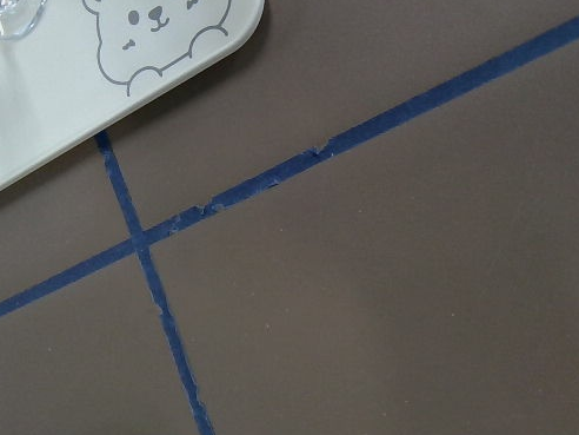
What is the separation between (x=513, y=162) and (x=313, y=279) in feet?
0.40

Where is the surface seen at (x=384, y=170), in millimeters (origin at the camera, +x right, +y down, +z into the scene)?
(51, -25, 292)

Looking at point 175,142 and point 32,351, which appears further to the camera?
point 32,351

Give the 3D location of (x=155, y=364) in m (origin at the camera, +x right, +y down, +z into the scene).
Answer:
(-0.085, 0.093, 0.347)

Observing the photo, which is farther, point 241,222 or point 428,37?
point 241,222

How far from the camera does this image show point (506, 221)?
0.27 meters

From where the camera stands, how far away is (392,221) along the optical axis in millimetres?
291

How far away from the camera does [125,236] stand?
35.3cm

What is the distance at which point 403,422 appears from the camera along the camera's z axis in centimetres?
29.3

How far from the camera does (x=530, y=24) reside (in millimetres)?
265

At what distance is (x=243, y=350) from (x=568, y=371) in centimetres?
17.3

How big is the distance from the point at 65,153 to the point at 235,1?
0.514 feet

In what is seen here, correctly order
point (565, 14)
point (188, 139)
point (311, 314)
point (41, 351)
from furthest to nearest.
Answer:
point (41, 351), point (188, 139), point (311, 314), point (565, 14)

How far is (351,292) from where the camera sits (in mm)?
301

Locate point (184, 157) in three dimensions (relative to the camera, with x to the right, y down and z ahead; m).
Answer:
(-0.065, -0.037, 0.336)

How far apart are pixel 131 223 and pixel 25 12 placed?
171 millimetres

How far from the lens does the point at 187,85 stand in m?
0.33

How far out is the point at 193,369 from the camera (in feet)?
1.11

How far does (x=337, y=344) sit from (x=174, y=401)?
4.50 inches

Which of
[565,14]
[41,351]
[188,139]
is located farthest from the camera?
[41,351]

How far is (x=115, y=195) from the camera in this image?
0.35m

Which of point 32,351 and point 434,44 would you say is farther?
point 32,351

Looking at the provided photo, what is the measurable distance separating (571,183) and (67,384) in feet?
1.10
